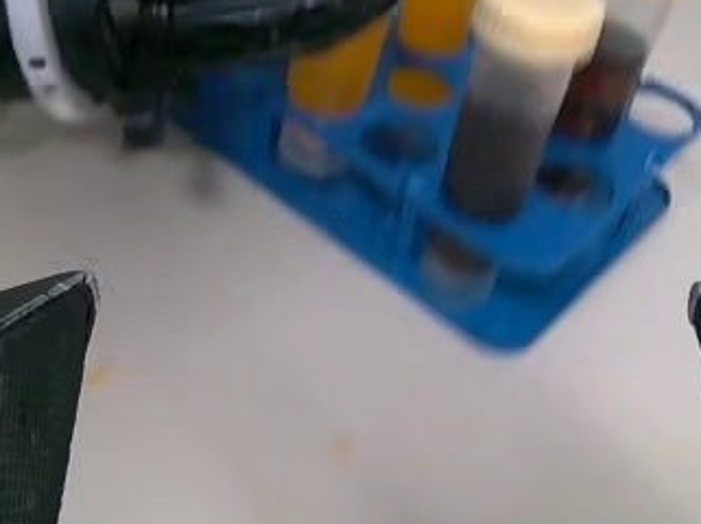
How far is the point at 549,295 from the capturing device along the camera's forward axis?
0.315 meters

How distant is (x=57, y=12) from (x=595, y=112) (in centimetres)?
18.6

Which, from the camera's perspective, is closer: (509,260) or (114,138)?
(509,260)

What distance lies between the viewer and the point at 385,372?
0.286 metres

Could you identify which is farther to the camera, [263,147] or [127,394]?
[263,147]

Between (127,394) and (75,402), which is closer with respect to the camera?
(75,402)

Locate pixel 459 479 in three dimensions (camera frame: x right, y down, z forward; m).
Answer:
(0.033, 0.065, 0.261)

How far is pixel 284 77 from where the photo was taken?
1.037ft

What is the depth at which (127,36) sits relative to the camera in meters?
0.258

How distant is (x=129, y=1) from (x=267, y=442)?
13.9 centimetres

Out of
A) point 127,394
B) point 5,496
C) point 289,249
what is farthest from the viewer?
point 289,249

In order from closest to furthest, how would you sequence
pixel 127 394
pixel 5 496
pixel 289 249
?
1. pixel 5 496
2. pixel 127 394
3. pixel 289 249

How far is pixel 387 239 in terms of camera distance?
1.019 ft

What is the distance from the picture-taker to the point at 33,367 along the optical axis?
0.252 feet

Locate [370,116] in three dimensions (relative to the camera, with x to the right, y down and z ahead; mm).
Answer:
(7, -52, 310)

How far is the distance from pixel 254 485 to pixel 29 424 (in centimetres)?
18.0

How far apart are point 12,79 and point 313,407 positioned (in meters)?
0.144

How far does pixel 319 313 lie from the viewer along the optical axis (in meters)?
0.301

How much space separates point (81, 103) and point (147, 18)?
0.040 metres

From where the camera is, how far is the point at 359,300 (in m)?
0.308

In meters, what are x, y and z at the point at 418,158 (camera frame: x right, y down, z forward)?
(0.024, -0.036, 0.303)

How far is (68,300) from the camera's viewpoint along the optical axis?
85mm

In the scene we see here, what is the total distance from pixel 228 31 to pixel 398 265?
10.2 centimetres
